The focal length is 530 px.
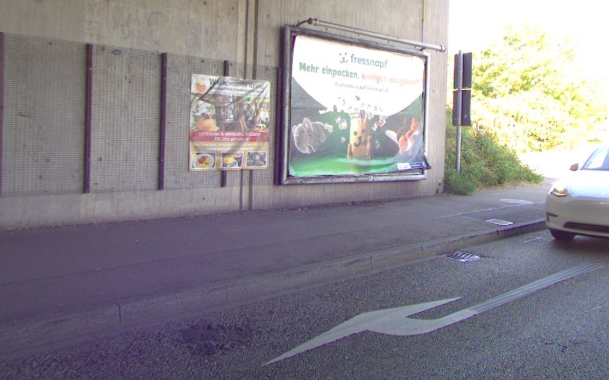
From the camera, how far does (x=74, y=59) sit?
7353 mm

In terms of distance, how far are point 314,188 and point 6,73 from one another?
5234 millimetres

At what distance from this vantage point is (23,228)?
7.13 meters

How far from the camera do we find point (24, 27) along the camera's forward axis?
6958 millimetres

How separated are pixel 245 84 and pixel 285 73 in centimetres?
80

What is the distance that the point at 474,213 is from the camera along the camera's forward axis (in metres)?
9.52

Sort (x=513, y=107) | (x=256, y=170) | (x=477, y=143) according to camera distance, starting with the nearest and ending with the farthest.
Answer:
(x=256, y=170) → (x=477, y=143) → (x=513, y=107)

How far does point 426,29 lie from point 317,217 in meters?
5.40

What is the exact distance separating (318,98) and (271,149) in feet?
4.31

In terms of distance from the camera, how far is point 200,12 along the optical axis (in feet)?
27.4

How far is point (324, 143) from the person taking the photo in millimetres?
9887

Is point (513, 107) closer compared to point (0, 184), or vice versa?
point (0, 184)

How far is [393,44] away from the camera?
10.8m

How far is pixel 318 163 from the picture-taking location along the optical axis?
9.91 metres

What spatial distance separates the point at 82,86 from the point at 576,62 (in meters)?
61.0

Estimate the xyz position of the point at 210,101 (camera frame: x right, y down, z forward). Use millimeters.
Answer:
(-1510, -1372, 8596)

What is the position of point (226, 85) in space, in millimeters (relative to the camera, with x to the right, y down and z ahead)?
(-1270, -1648, 8693)

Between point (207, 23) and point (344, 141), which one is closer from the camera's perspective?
point (207, 23)

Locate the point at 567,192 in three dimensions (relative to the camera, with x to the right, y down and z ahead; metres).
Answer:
(4.08, 0.05, 8.09)

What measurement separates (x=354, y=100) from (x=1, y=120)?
594cm

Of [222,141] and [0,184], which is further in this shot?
[222,141]

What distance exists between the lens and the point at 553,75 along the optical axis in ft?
175

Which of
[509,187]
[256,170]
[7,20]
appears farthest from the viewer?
[509,187]
